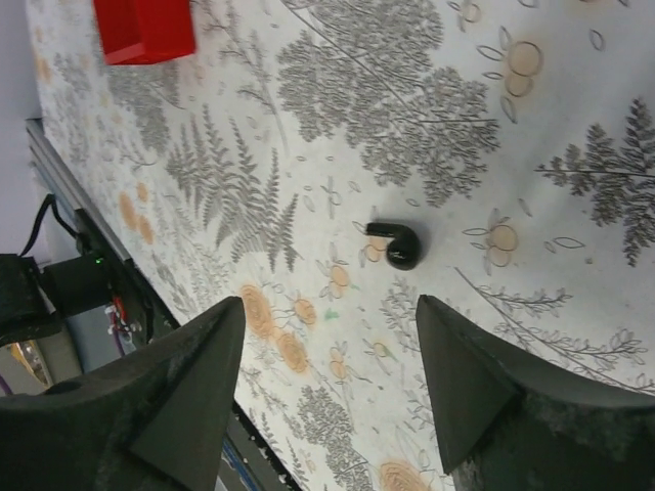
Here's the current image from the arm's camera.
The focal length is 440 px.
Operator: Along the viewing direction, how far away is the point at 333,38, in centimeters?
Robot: 19.1 centimeters
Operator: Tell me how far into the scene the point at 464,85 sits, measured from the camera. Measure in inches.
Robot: 6.1 inches
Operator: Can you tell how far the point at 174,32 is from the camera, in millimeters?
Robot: 259 millimeters
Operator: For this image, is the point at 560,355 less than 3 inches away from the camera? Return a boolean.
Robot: False
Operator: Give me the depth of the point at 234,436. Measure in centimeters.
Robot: 39.9 centimeters
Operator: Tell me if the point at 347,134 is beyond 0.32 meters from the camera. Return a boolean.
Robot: False
